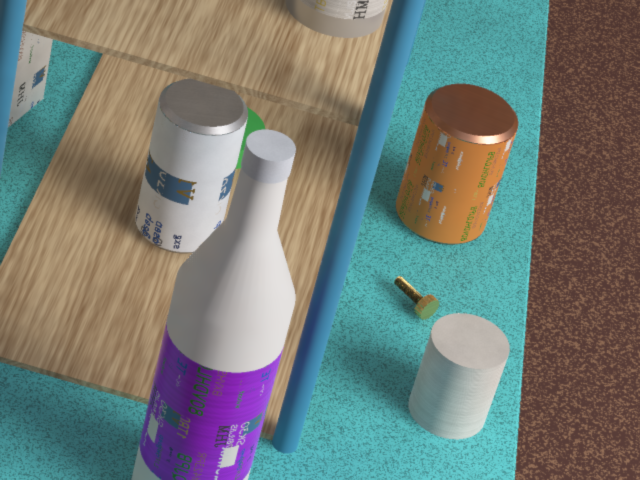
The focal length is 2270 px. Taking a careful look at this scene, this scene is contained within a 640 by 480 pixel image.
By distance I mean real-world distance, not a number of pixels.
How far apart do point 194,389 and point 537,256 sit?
1530mm

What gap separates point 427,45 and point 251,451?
0.622 meters

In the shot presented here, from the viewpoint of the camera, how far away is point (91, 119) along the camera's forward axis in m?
1.817

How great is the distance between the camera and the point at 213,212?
169.5 cm

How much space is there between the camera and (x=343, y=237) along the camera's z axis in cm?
145.8

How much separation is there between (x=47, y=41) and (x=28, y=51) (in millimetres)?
29

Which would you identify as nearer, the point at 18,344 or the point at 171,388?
the point at 171,388

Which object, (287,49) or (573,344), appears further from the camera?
(573,344)

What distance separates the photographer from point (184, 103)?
1.654 metres

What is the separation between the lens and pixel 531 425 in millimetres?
2668

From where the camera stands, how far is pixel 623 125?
317.7 cm

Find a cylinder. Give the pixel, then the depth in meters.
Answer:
(458, 375), 1.591 meters

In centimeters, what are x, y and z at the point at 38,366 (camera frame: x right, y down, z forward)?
(-19.7, 8.9, 159.1)

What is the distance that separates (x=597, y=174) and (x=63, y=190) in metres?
1.451

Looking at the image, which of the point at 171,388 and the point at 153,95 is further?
the point at 153,95

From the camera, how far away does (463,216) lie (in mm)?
1775

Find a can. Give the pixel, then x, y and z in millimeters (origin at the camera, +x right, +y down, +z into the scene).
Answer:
(190, 164), at (-94, -55, 1655)

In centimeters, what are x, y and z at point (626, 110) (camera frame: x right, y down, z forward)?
(43.2, -18.3, 320.7)

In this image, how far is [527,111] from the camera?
77.17 inches
